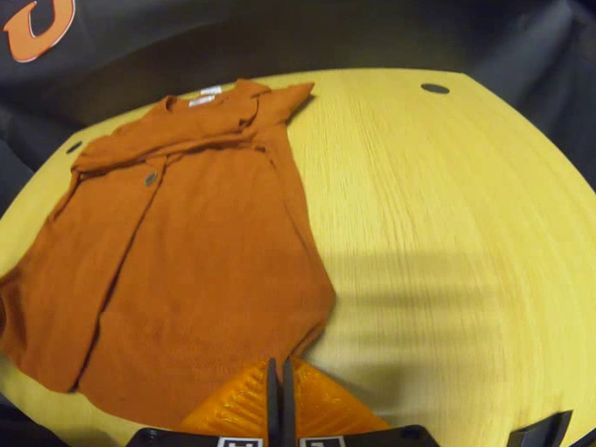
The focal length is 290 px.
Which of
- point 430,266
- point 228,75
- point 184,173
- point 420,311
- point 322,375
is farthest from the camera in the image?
point 228,75

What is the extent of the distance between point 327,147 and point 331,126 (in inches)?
2.39

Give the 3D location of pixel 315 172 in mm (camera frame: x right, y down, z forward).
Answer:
(20, -62, 295)

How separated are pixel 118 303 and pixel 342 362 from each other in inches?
7.63

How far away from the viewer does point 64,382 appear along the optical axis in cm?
14.2

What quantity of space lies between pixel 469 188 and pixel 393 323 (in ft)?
0.581

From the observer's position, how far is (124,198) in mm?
314

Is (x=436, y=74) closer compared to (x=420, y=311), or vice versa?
(x=420, y=311)

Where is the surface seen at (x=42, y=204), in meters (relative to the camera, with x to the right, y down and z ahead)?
(-0.504, -0.056, 0.383)

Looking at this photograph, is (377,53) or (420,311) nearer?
(420,311)

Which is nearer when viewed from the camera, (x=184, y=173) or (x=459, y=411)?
(x=459, y=411)

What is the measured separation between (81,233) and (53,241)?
0.230 ft

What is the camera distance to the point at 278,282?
20.3 cm

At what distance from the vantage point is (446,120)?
1.134ft

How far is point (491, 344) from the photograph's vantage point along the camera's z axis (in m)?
0.142

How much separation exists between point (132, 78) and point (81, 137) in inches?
10.53

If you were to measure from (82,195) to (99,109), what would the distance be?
0.461 m

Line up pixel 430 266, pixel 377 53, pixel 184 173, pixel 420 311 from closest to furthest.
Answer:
1. pixel 420 311
2. pixel 430 266
3. pixel 184 173
4. pixel 377 53

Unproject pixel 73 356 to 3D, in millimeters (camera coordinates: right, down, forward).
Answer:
(-199, 131, 161)

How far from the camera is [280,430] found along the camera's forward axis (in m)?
0.071

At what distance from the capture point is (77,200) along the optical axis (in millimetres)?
339

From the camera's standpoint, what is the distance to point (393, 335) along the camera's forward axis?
0.164 m

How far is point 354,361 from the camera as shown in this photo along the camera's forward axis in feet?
0.511
